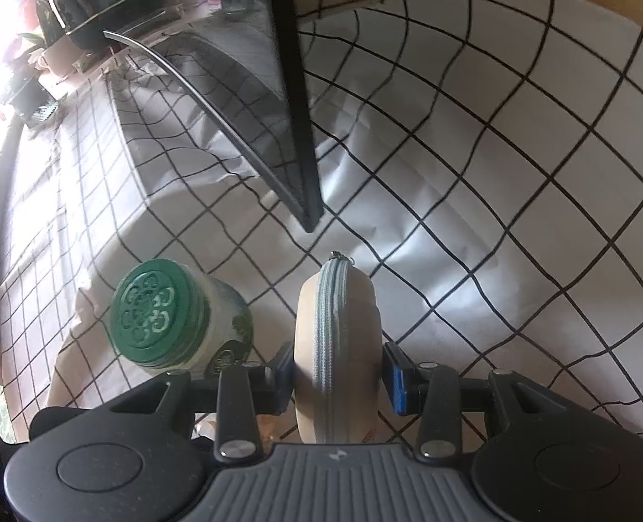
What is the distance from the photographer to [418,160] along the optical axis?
207mm

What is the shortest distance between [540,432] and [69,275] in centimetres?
42.6

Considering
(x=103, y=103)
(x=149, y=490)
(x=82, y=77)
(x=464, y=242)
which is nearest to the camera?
(x=149, y=490)

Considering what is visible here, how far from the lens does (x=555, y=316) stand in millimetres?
152

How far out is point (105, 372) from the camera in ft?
0.81

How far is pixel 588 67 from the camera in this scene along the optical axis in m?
0.11

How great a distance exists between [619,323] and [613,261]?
0.03m

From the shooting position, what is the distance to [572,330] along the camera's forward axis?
0.15 meters

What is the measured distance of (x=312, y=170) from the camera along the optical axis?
140 mm

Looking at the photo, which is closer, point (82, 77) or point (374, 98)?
point (374, 98)

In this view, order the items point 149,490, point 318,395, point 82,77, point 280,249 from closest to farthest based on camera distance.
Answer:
point 149,490
point 318,395
point 280,249
point 82,77

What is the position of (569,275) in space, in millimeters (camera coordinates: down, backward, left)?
(7, -143, -128)

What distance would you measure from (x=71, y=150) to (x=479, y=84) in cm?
49.6

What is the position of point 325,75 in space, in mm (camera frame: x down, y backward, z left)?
(-154, -253, -2)

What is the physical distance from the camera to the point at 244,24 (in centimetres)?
9.5

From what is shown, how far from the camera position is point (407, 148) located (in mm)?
211

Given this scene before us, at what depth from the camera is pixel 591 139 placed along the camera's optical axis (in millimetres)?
124

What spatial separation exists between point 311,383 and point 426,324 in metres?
0.13

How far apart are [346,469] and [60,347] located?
33.7cm

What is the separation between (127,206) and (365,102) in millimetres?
217

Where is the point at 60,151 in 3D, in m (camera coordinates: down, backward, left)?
(-0.191, -0.441, 0.452)

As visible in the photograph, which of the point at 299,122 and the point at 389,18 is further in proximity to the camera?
the point at 389,18

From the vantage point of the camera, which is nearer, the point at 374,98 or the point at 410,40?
the point at 410,40
